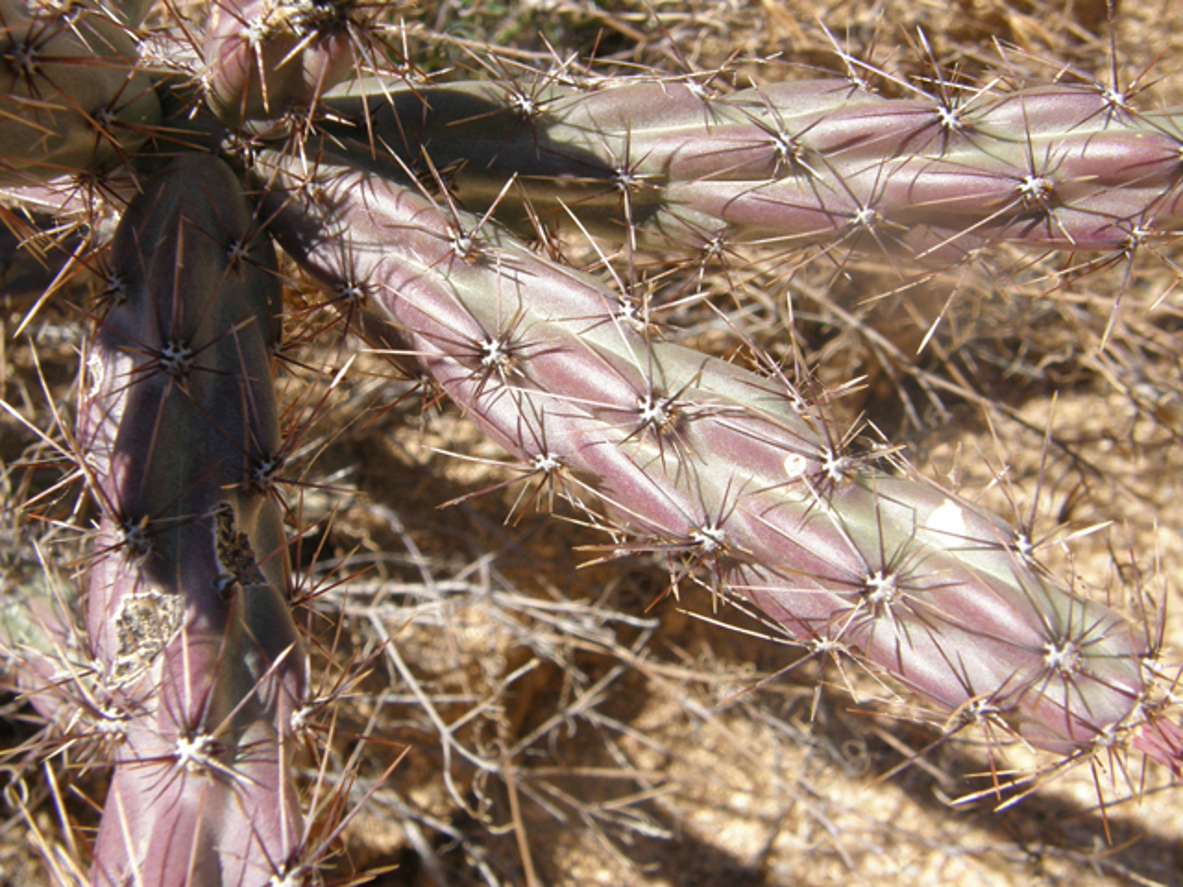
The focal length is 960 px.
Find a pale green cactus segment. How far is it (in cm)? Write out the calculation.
Pixel: (718, 466)
Endpoints: (267, 170), (1139, 725)
Size in the image = sqrt((1139 - 267)^2 + (725 - 170)^2) = 1034 px
True size: about 15.0 cm
Depth = focal length * true size / size in the image = 960 * 15.0 / 1034 = 13.9 cm
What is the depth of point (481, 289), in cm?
14.7
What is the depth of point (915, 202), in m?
0.154
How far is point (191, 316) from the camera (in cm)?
14.5
